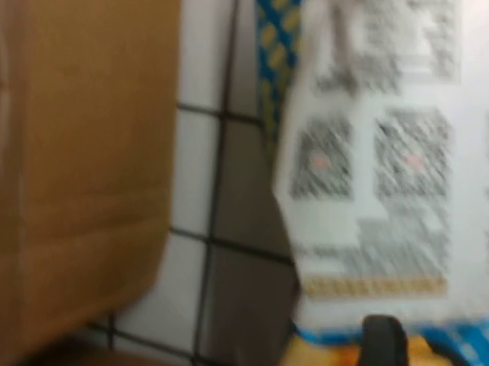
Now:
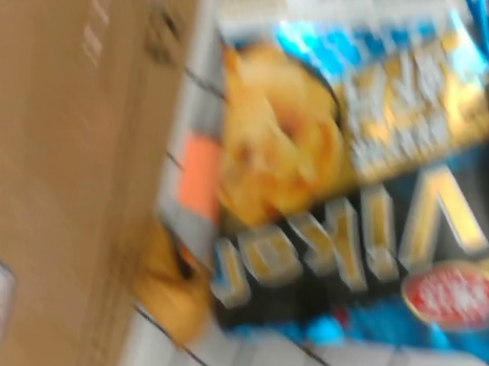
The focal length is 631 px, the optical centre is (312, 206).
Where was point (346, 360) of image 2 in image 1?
out of view
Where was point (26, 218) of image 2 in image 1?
out of view
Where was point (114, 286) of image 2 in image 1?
out of view
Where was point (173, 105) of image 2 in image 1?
out of view
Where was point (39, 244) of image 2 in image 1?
out of view
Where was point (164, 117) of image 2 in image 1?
out of view
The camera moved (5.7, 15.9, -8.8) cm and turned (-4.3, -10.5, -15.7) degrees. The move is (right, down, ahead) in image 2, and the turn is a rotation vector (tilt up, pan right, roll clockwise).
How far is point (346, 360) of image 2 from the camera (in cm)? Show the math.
Same point in image 1: out of view, so can't triangulate
Depth by eye ≈ 32.0 cm
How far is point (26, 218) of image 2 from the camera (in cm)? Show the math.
Same point in image 1: out of view, so can't triangulate
Depth by eye ≈ 30.8 cm
